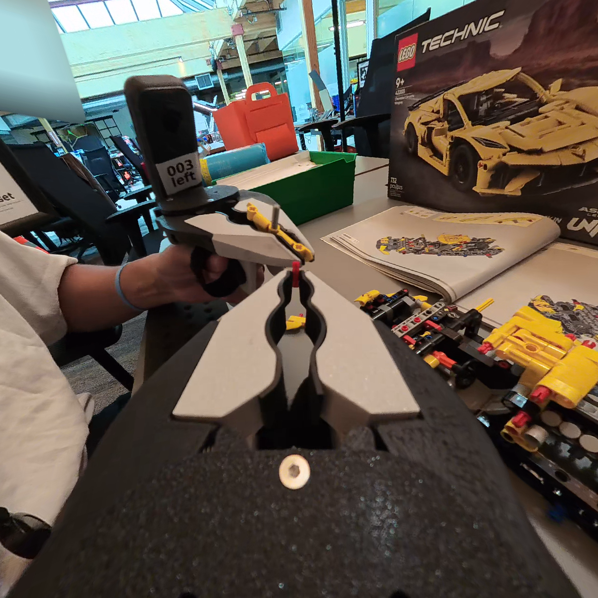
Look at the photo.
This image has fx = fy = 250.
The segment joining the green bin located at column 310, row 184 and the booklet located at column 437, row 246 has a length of 27.7 centimetres.
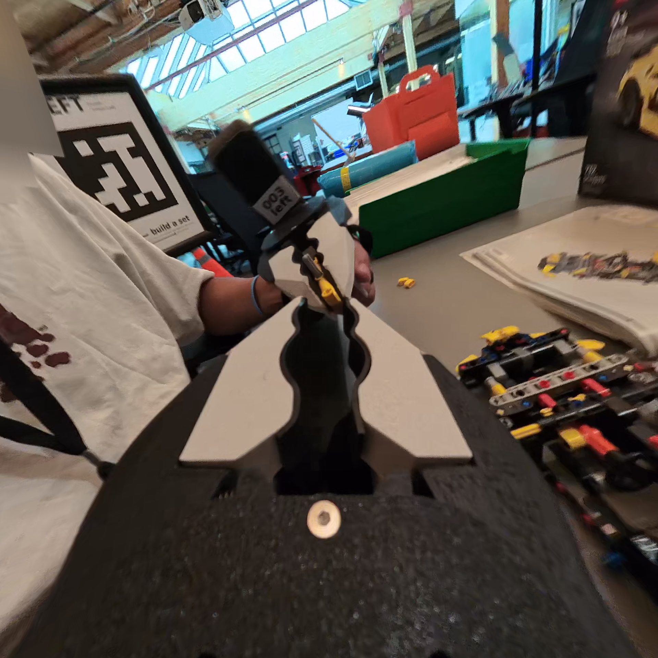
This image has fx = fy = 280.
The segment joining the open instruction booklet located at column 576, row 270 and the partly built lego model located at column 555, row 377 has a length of 18.2 centimetres.
